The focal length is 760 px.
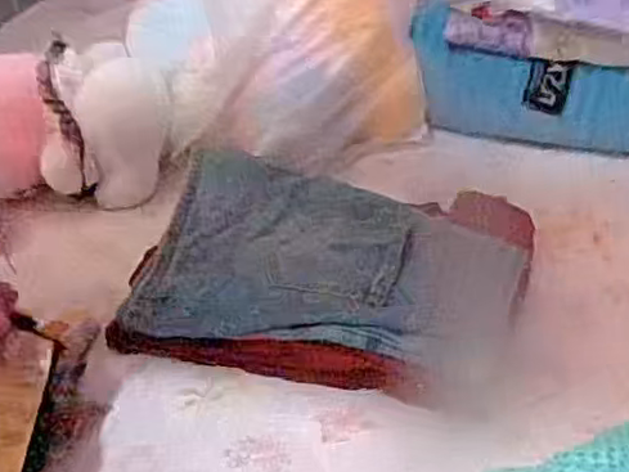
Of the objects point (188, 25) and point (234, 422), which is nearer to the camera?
point (234, 422)

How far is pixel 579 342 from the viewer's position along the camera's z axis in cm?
68.7

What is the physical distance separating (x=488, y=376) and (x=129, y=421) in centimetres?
31.1

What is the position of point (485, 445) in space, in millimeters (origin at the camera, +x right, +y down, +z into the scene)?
(140, 170, 593)

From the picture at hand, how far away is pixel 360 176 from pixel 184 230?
24.9 cm

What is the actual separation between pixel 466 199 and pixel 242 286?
0.867ft

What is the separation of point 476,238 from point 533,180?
212 millimetres

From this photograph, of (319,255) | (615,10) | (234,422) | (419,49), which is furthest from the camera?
(419,49)

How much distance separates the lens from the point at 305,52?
88.2cm

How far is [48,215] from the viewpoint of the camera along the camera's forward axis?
0.867 m

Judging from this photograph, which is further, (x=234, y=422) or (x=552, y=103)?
(x=552, y=103)

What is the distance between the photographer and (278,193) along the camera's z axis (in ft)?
2.578

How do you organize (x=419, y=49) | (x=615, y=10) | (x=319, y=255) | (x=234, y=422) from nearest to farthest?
(x=234, y=422), (x=319, y=255), (x=615, y=10), (x=419, y=49)

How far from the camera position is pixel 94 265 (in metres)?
0.804

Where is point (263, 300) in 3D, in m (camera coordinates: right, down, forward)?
(-0.044, 0.058, 0.678)

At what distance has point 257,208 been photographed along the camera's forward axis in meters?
0.764

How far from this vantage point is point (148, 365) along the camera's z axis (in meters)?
0.705

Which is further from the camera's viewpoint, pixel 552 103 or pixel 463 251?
pixel 552 103

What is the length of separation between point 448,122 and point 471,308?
0.364 metres

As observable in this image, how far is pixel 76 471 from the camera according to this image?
0.618 m

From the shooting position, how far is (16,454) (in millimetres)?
541

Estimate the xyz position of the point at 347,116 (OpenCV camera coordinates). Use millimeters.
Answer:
(41, -133, 900)

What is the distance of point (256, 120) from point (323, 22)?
12.9cm
